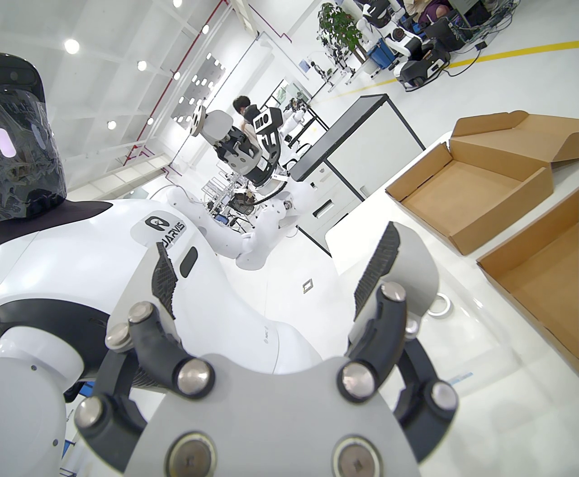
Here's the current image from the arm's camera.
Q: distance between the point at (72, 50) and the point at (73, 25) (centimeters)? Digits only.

34.6

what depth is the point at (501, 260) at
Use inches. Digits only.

13.5

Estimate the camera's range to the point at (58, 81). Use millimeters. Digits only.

3038

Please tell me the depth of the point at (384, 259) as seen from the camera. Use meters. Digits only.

0.085

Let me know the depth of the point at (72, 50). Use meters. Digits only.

2.876

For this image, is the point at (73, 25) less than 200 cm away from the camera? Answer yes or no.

no

